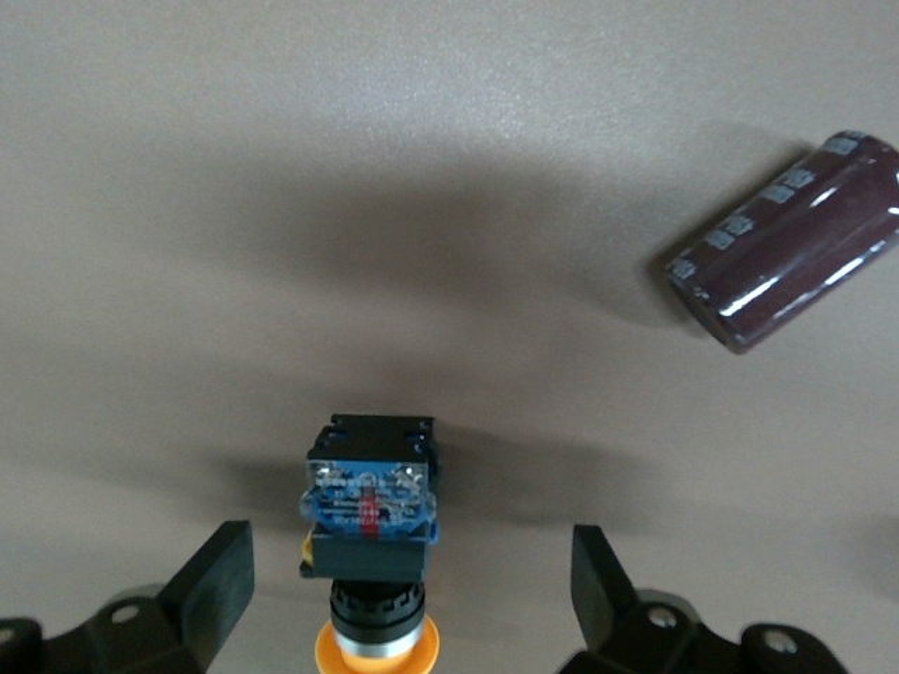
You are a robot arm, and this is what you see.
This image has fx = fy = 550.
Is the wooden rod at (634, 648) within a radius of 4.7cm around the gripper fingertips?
Wooden rod not visible.
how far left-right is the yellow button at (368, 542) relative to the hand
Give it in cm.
1.3 to the left
